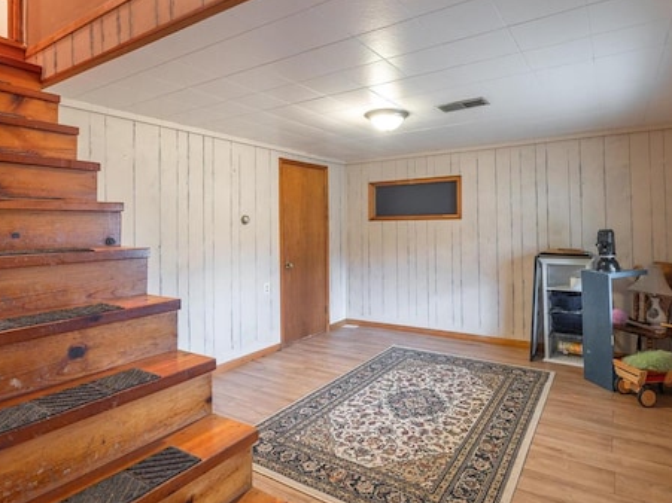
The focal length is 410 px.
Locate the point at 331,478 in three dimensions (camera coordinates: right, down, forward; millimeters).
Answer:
(-16, 1235, 2301)

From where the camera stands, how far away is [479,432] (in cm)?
272

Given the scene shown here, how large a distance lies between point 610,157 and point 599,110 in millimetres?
988

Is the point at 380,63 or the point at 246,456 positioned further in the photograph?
the point at 380,63

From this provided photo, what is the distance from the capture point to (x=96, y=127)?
319 cm

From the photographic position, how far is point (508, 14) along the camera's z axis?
1.70 meters

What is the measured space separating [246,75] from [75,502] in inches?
84.7

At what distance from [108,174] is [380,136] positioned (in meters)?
2.42

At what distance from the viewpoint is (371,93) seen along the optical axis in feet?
9.06

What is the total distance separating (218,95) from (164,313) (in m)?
1.79

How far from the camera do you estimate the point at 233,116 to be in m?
3.44

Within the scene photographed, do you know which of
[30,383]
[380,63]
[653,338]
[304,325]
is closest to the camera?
[30,383]

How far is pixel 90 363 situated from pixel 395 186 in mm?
4483

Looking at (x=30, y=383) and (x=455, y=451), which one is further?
(x=455, y=451)

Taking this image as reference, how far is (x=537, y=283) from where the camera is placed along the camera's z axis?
4.20 meters

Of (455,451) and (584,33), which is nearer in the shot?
(584,33)

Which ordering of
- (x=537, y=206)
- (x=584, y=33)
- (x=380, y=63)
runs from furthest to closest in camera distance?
(x=537, y=206), (x=380, y=63), (x=584, y=33)

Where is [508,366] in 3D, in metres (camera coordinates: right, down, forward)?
(1.68, 1.11, 3.94)

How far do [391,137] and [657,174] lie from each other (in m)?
2.58

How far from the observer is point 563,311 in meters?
4.04

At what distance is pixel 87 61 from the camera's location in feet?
7.50

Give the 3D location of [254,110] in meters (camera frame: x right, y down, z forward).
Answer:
(-0.63, -1.10, 3.24)

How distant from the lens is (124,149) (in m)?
3.37
